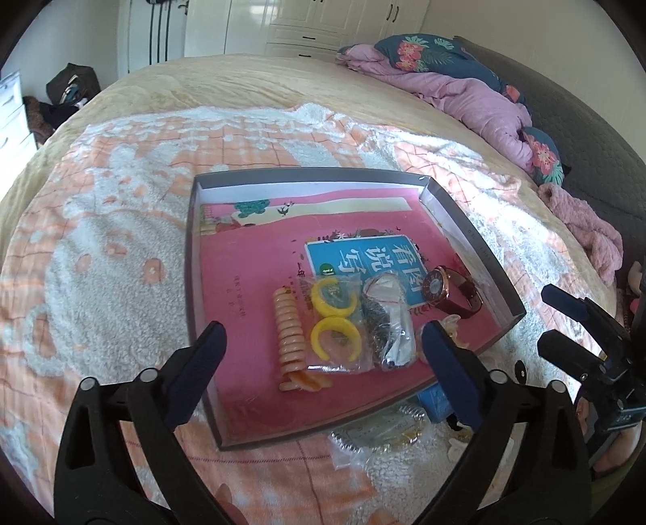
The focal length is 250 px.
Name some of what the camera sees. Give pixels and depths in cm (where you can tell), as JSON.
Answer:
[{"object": "tray", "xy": [477, 242], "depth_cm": 26.5}, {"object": "pink book", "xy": [250, 263], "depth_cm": 20.6}, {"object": "orange spiral hair tie", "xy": [291, 335]}]

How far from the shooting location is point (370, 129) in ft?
1.44

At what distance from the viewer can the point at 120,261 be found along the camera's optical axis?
0.567ft

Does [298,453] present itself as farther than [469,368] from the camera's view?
Yes

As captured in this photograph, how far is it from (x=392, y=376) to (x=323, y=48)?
274.7 centimetres

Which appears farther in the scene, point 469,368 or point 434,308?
point 434,308

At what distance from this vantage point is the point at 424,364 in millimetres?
180

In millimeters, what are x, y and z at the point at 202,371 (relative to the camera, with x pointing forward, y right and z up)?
(80, -46, -43)

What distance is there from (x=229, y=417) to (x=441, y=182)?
0.43m

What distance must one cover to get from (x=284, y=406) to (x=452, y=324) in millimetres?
145

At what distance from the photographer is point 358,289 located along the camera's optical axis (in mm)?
202

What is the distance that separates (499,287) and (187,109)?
2.026 ft

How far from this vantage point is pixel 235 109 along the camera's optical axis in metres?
0.42

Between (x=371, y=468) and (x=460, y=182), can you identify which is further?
(x=460, y=182)

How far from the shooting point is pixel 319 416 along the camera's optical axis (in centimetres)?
14.2

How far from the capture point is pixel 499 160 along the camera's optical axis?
69.9cm

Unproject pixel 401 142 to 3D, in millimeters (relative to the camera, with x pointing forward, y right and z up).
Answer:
(418, 150, 217)

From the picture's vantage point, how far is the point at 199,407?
0.423ft
